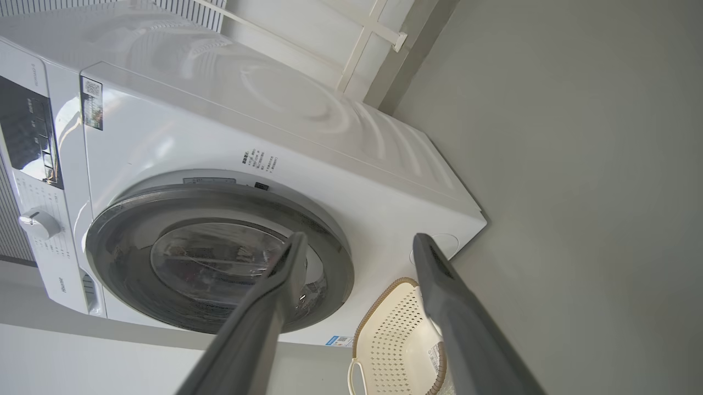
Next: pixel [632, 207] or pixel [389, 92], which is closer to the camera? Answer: pixel [632, 207]
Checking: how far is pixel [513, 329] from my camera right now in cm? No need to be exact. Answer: approximately 47 centimetres
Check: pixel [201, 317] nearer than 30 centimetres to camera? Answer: no
